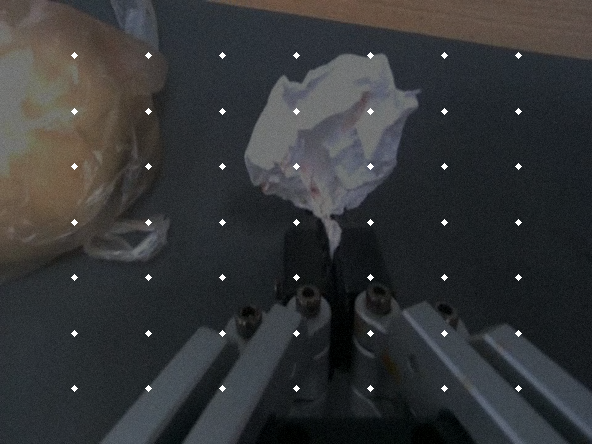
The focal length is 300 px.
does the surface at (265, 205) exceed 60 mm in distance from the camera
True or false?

true

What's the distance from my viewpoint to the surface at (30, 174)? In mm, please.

101 mm

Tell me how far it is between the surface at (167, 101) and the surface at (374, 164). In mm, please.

121 mm

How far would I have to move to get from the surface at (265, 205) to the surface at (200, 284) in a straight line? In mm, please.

39 mm

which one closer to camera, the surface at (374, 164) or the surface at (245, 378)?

the surface at (245, 378)

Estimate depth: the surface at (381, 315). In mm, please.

90 mm

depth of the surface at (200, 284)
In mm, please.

125 mm

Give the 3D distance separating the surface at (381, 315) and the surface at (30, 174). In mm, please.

121 mm

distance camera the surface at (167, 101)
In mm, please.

168 mm

